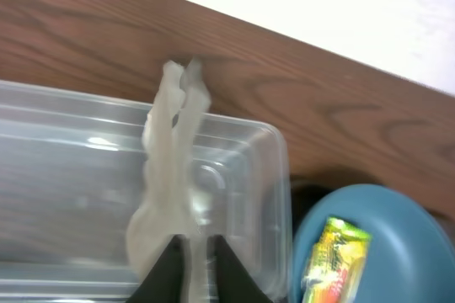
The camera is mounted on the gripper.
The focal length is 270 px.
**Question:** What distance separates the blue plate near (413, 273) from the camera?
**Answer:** It's 0.299 m away.

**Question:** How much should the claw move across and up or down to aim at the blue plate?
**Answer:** The move is 0.242 m right and 0.180 m down.

